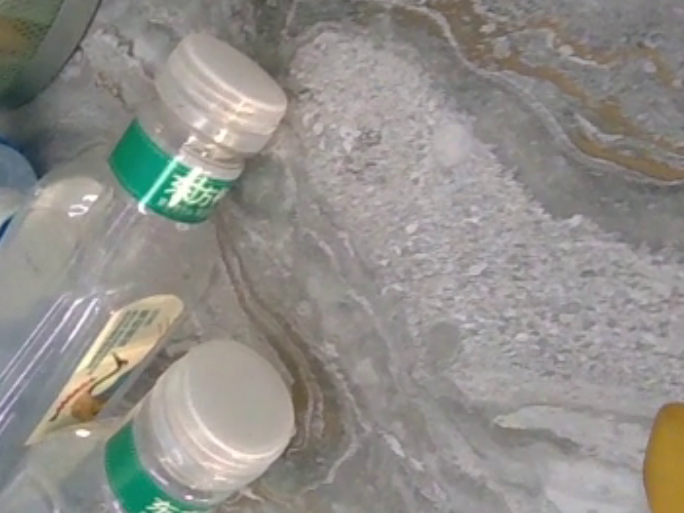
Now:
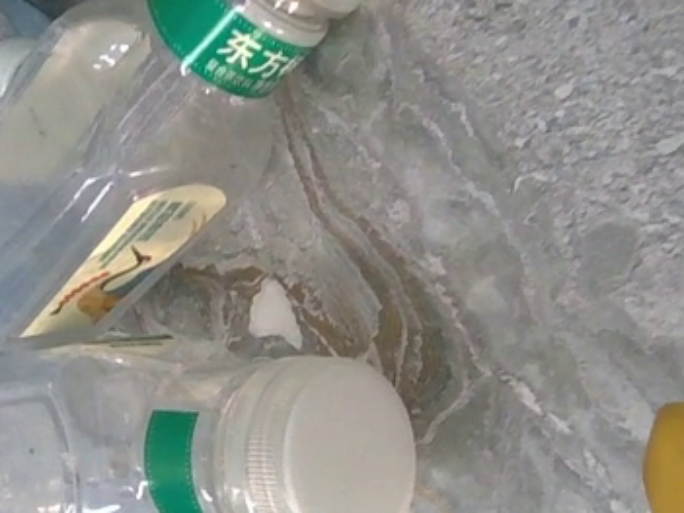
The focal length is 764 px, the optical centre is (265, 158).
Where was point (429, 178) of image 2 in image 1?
[325, 285]
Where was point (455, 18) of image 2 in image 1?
[339, 170]
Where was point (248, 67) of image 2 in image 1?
[189, 200]
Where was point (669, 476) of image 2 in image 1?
on the gripper
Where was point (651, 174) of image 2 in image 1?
[466, 289]
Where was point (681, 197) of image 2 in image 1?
[484, 305]
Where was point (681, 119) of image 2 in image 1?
[482, 253]
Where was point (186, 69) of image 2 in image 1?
[142, 207]
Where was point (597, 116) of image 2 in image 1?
[432, 247]
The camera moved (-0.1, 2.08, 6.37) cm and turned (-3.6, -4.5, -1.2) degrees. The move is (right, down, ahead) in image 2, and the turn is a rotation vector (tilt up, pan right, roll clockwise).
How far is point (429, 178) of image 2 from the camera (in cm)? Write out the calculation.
Match in image 1: (325, 285)
Lens distortion: small
With the camera's turn undone = (325, 285) rotated by (3.6, 4.5, 1.2) degrees = (383, 239)
Disparity in y = 239 − 178 = 61 px
Pixels from centre = 239 − 158 = 81 px
Depth = (focal length × move down − pixels from centre × move ahead) / disparity = (764 × 2.08 − 81 × 6.37) / 61 = (1589.12 − 515.97) / 61 = 1073.15 / 61 = 17.6 cm
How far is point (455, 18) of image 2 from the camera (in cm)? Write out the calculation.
Match in image 1: (339, 170)
Lens distortion: small
With the camera's turn undone = (339, 170) rotated by (3.6, 4.5, 1.2) degrees = (401, 124)
Disparity in y = 124 − 18 = 106 px
Pixels from centre = 124 − 158 = -34 px
Depth = (focal length × move down − pixels from centre × move ahead) / disparity = (764 × 2.08 − (-34) × 6.37) / 106 = (1589.12 − (-216.58)) / 106 = 1805.7 / 106 = 17.0 cm
